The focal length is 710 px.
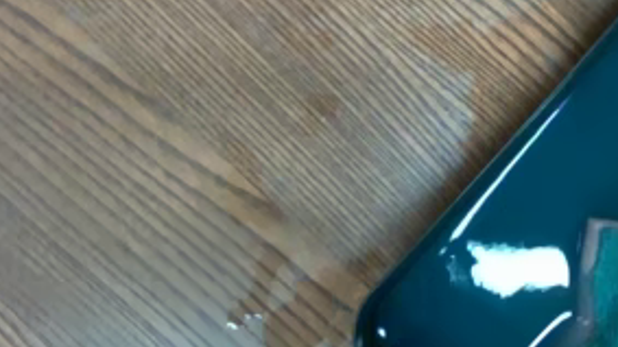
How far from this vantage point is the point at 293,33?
0.346 meters

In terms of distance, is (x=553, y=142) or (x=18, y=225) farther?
(x=18, y=225)

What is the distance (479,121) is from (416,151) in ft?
0.110

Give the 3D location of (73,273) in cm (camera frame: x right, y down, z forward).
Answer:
(-10.7, 4.7, 35.4)

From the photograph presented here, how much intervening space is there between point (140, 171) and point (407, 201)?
126mm

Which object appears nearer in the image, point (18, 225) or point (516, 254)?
point (516, 254)

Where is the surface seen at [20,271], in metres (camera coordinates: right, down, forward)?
(-0.131, 0.046, 0.358)

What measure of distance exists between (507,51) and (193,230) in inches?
6.76

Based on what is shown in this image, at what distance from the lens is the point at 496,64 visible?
33.2 cm

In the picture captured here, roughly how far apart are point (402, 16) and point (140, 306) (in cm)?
18.4

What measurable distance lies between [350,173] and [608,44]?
13.8cm

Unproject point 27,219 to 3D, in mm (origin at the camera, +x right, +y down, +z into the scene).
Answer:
(-128, 22, 358)

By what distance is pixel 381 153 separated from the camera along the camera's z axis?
338 millimetres

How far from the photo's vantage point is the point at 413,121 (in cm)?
33.6

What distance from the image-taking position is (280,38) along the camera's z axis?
1.138 ft

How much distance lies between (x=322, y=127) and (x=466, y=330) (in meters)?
0.118

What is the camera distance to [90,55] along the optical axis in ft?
1.176

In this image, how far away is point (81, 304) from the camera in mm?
353

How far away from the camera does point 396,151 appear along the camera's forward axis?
337mm

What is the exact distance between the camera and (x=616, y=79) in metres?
0.320
